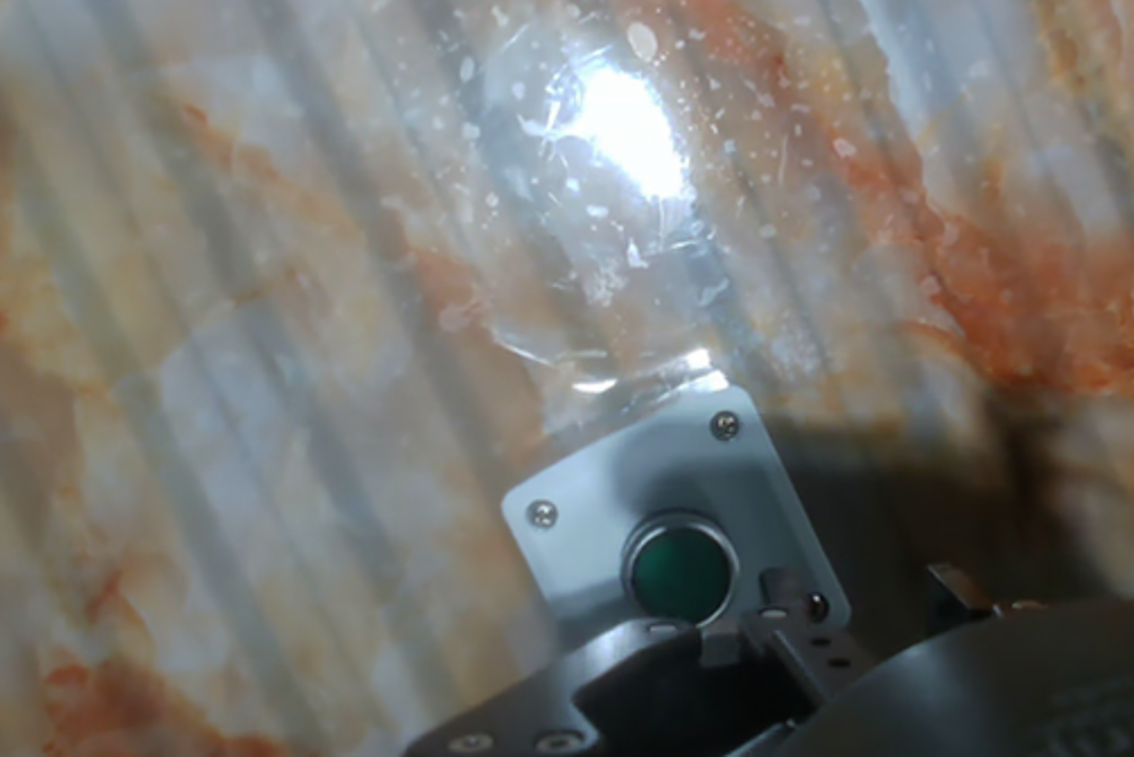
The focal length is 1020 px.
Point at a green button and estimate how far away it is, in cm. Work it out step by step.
Pixel: (681, 572)
Opposite edges: (634, 566), (729, 582)
Apparent size = √((729 - 634)² + (582 - 566)²) = 96 px
Real size ≈ 2.4 cm
Distance from the camera = focal length × real size / apparent size = 1020 × 2.4 / 96 = 25.5 cm
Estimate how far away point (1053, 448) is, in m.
0.342
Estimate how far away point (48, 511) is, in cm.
32.3
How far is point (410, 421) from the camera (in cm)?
32.8
